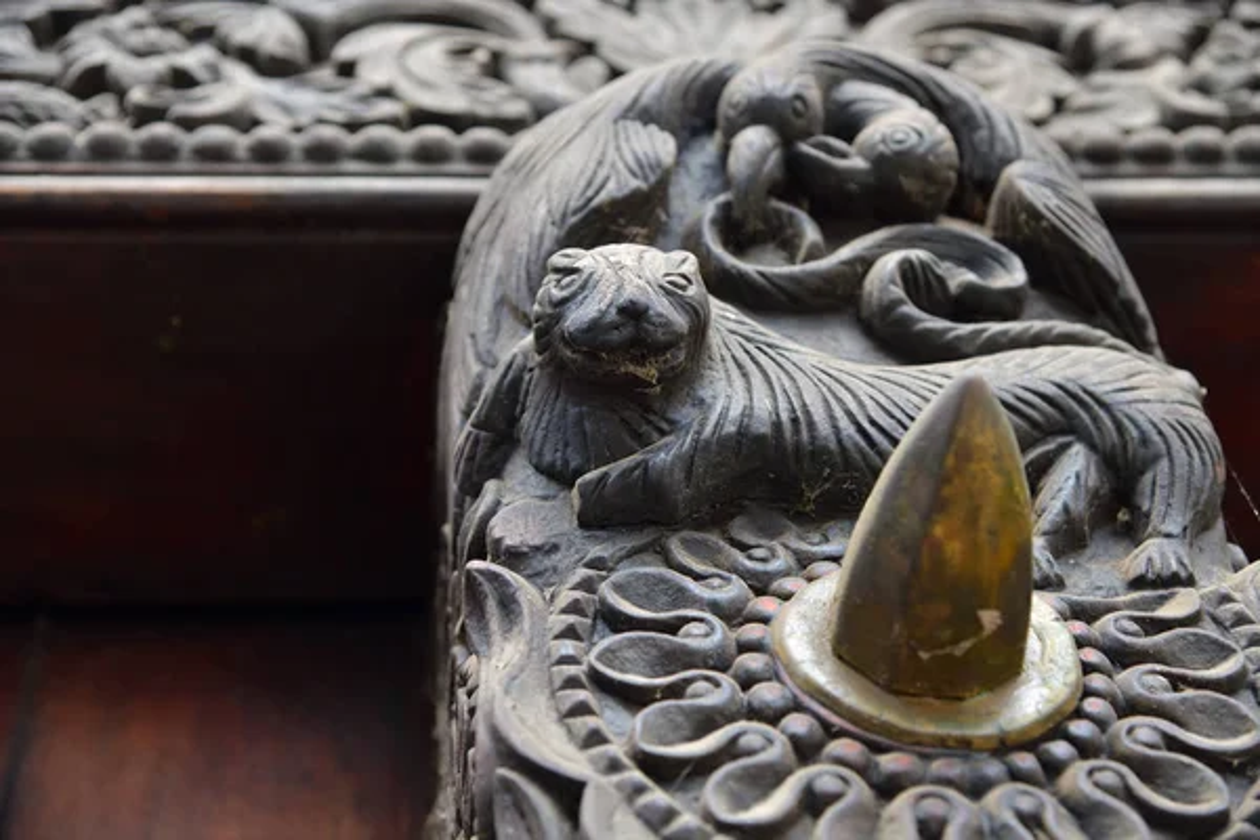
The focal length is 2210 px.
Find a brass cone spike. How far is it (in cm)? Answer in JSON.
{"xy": [939, 597], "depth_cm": 48.5}
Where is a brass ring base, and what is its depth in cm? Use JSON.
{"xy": [925, 712], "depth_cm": 49.3}
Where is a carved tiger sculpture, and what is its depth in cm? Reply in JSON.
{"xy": [815, 416], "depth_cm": 55.7}
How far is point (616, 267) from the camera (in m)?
0.550
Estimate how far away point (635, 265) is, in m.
0.551
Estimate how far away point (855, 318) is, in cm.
62.4
